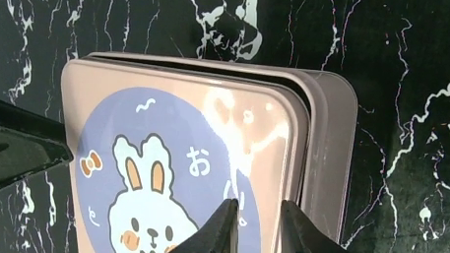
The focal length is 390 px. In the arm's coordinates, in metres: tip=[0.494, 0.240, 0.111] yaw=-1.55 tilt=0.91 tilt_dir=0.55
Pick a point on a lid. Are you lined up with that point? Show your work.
Lid: pixel (216, 137)
Spot straight below the gripper: (310, 188)
Offset right in the picture: about -0.044 m
Offset up in the picture: about 0.025 m
Picture right, in the arm's axes = (cos(yaw), sin(yaw)) = (cos(-1.55), sin(-1.55)) = (0.021, -1.000)
Picture up, in the arm's axes = (-sin(yaw), cos(yaw)) = (1.000, 0.021)
Move = offset right * picture right + offset up * picture up = -0.044 * (0.021, -1.000) + 0.025 * (1.000, 0.021) = (0.024, 0.045) m
New position = tip + move = (0.494, 0.240) + (0.024, 0.045) = (0.518, 0.285) m
Length of the move = sqrt(0.024^2 + 0.045^2) = 0.051 m
Lined up (within 0.02 m)? 0.051 >= 0.02, so no
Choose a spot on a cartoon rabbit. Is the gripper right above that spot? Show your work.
Cartoon rabbit: pixel (148, 222)
Spot straight below the gripper: (310, 188)
Offset right in the picture: about -0.106 m
Offset up in the picture: about -0.031 m
Picture right, in the arm's axes = (cos(yaw), sin(yaw)) = (cos(-1.55), sin(-1.55)) = (0.021, -1.000)
Picture up, in the arm's axes = (-sin(yaw), cos(yaw)) = (1.000, 0.021)
Move = offset right * picture right + offset up * picture up = -0.106 * (0.021, -1.000) + (-0.031) * (1.000, 0.021) = (-0.033, 0.105) m
New position = tip + move = (0.494, 0.240) + (-0.033, 0.105) = (0.461, 0.345) m
Length of the move = sqrt((-0.033)^2 + 0.105^2) = 0.110 m
Lined up (within 0.02 m)? 0.110 >= 0.02, so no
